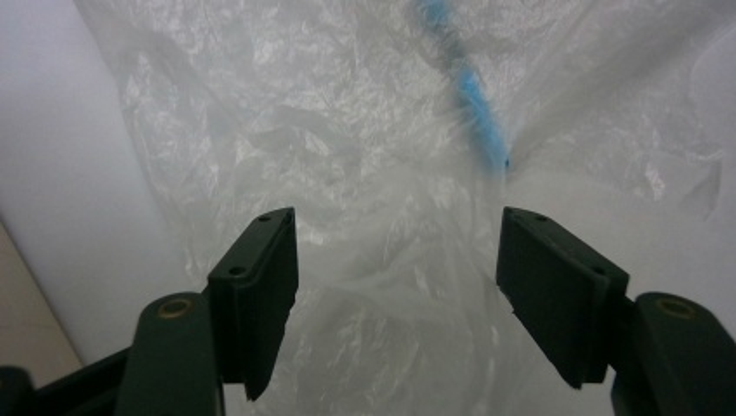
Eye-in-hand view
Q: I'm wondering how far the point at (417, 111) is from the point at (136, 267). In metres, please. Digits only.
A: 0.137
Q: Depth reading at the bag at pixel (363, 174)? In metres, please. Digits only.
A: 0.161
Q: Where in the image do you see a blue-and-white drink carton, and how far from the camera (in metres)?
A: blue-and-white drink carton not visible
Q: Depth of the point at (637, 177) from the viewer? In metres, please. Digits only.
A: 0.154
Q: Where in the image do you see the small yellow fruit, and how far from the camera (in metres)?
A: small yellow fruit not visible
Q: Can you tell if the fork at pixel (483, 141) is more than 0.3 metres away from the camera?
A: can't see any fork
